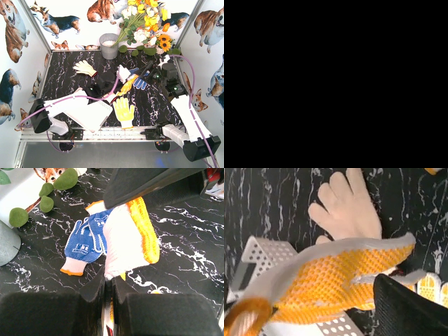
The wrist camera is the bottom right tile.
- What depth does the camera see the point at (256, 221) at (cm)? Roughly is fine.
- about 70 centimetres
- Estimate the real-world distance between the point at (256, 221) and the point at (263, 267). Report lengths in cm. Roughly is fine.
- about 14 centimetres
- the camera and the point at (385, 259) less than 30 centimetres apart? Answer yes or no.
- yes
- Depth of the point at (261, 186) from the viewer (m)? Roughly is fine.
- about 0.68 metres
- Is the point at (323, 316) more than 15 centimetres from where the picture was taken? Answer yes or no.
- yes
